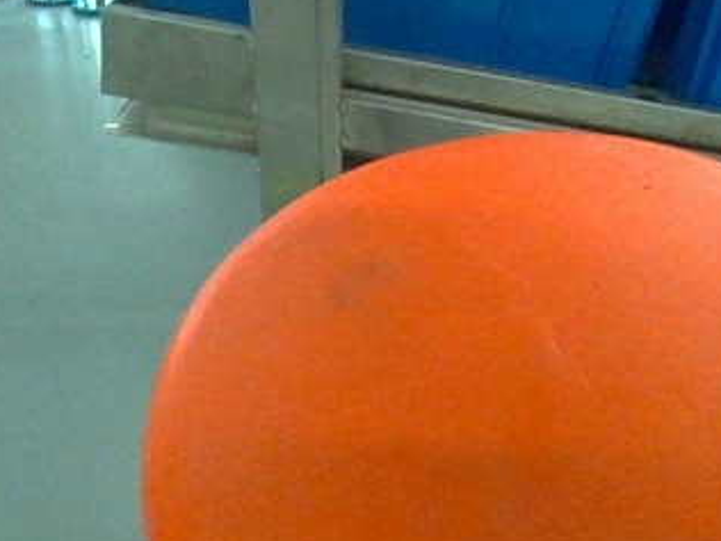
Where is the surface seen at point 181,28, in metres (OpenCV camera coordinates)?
(-0.135, -0.182, 0.720)

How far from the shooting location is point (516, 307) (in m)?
0.070

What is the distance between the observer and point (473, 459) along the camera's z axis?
6.3 centimetres

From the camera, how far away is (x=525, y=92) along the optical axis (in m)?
0.748

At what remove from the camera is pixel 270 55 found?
0.685 metres

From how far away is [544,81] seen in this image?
75.5 cm

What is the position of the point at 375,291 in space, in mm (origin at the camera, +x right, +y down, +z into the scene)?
(1, 2, 72)

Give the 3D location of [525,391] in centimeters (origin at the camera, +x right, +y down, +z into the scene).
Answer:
(1.2, 0.9, 6.6)

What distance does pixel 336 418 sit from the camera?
0.216 feet

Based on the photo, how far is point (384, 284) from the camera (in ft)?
0.238

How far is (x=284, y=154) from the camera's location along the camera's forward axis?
0.720 m

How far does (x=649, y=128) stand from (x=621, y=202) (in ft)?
2.365

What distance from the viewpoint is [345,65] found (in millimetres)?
749
